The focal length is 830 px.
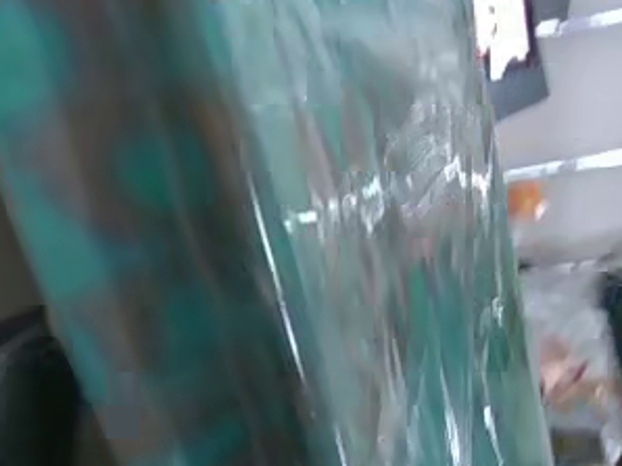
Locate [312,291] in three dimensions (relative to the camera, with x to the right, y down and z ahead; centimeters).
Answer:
(0.0, 0.5, 7.3)

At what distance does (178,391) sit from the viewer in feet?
0.229

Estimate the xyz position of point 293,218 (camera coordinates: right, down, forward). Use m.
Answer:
(-0.002, -0.001, 0.073)

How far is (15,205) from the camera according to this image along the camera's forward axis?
0.066 m

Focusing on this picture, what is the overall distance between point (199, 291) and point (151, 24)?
2.2 centimetres

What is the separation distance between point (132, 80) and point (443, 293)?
0.077 m

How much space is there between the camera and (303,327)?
0.070 metres

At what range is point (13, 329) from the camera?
8.2 cm

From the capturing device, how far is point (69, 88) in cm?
6.6

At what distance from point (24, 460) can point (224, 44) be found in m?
0.042

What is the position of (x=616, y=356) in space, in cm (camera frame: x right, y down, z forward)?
(3.9, 1.6, 10.7)

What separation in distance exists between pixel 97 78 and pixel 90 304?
0.018 meters

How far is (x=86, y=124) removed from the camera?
0.218 ft

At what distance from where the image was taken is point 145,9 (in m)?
0.066

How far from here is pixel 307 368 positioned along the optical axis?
7.1 cm

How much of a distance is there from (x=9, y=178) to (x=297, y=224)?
0.024 metres

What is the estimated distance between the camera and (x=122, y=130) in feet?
0.220
